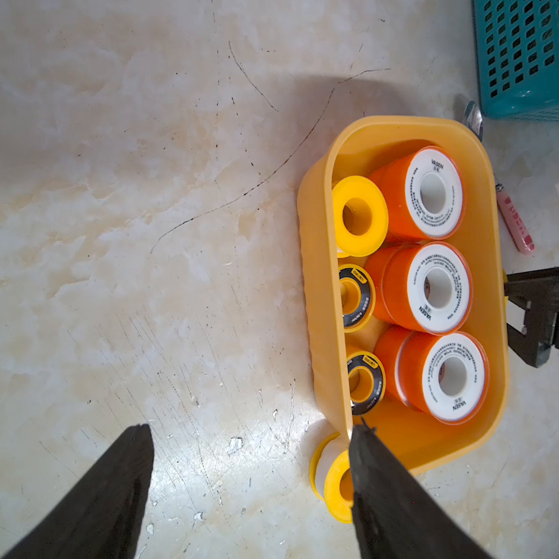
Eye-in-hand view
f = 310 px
Should a hand pushing the yellow spool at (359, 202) toward the gripper rest on its right side, camera's view?
A: yes
B: no
A
If you walked around to the far side and faced the camera, would the pink handle be on your left or right relative to the yellow spool?
A: left
B: right
A
If the camera image were accidentally flipped horizontally once, which side of the gripper would the pink handle be on, right or left?
A: right
B: left
B
